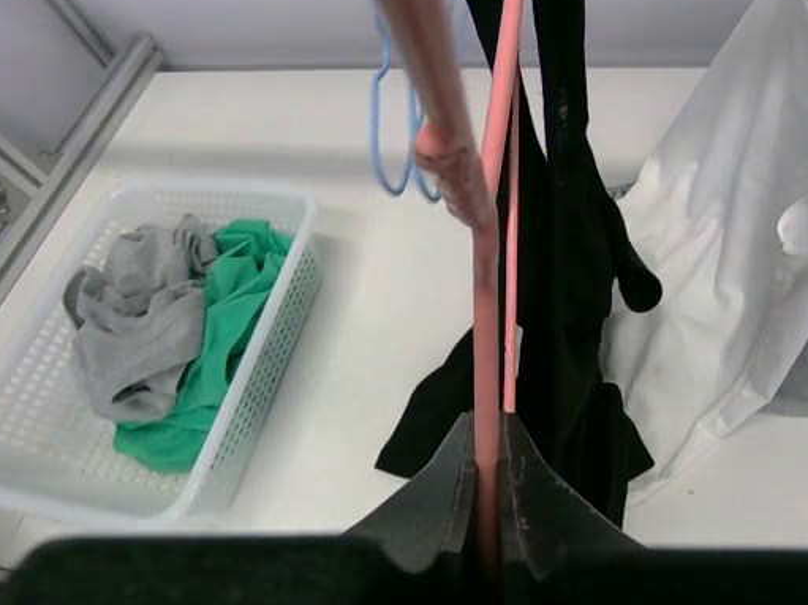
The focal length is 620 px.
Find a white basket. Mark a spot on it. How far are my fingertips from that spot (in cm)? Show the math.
Where the fingertips would meet: pixel (487, 423), depth ≈ 14.9 cm
White basket: pixel (54, 468), depth ≈ 60.6 cm
Ahead = object depth - fingertip depth = 60.6 - 14.9 = 45.7 cm
Right of the fingertips ≈ -43.5 cm
Down from the fingertips ≈ 9.9 cm
Distance = sqrt(ahead^2 + right^2 + down^2) = sqrt(45.7^2 + (-43.5)^2 + 9.9^2) = 63.9 cm
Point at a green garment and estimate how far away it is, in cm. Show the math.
Pixel: (166, 444)
Edges: (145, 464), (268, 223)
Apparent size = sqrt((268 - 145)^2 + (464 - 223)^2) = 271 px
Actual size ≈ 26.1 cm
Depth = focal length * actual size / apparent size = 620 * 26.1 / 271 = 59.7 cm
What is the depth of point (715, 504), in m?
0.50
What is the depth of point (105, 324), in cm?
54.8
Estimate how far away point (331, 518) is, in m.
0.55
